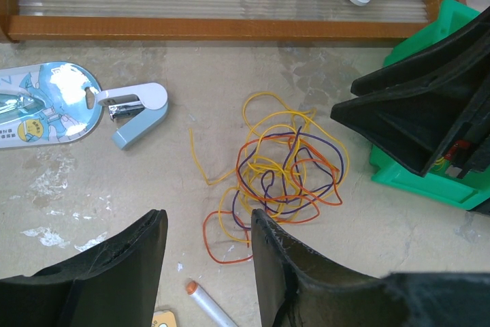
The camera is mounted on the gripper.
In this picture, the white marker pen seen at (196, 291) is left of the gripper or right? Left for the white marker pen seen at (196, 291).
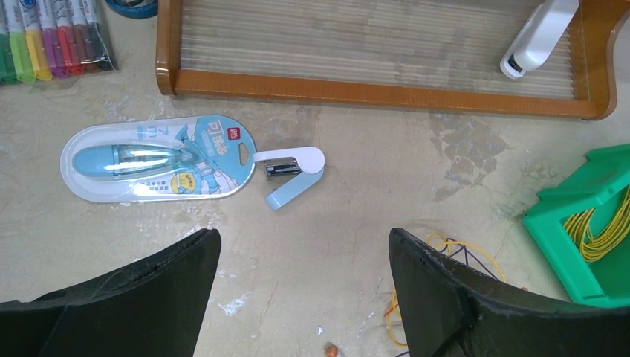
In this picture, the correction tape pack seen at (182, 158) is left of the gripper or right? Left for the correction tape pack seen at (182, 158).
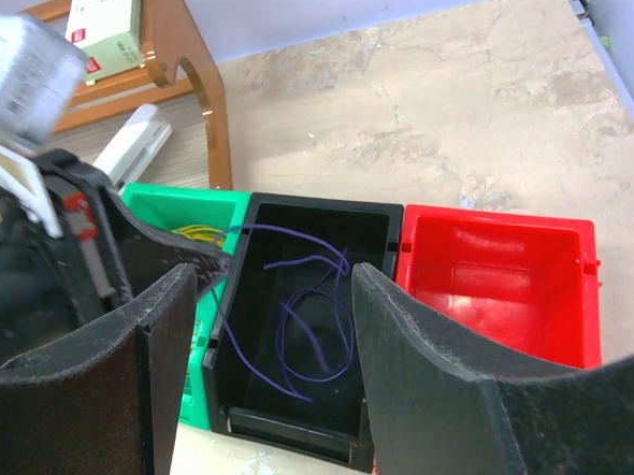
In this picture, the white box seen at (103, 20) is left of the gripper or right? Left for the white box seen at (103, 20).
